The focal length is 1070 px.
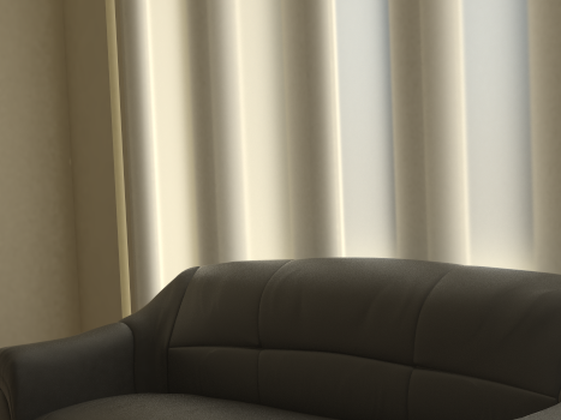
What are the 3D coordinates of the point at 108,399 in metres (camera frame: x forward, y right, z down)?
(3.76, -0.61, 0.67)

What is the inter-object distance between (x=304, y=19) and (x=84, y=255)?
1810 mm

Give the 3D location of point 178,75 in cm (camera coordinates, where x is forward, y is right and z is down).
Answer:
(460, -44, -58)

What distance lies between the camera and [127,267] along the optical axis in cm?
504

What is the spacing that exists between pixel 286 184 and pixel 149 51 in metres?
1.01

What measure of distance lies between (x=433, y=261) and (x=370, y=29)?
86 cm

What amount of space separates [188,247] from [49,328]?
0.97 m

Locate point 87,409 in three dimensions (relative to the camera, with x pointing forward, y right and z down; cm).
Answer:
(361, -66, 68)

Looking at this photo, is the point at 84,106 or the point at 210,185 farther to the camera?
the point at 84,106

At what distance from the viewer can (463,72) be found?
140 inches

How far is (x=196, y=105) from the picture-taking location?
14.8 feet

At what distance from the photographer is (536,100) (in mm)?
3356

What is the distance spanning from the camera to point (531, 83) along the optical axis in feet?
11.0

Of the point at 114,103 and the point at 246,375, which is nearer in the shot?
the point at 246,375

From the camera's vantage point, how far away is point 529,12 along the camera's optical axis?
336cm

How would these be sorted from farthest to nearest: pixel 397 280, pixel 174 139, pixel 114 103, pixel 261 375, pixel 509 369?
pixel 114 103
pixel 174 139
pixel 261 375
pixel 397 280
pixel 509 369

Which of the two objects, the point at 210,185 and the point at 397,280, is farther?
the point at 210,185

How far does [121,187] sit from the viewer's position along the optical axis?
502cm

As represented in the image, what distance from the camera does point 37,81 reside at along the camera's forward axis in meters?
5.11

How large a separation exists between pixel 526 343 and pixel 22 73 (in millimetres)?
3004

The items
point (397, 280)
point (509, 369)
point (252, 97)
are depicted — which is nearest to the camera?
point (509, 369)

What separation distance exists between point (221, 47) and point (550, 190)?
5.35 ft

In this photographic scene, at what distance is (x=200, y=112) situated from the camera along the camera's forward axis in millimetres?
4508
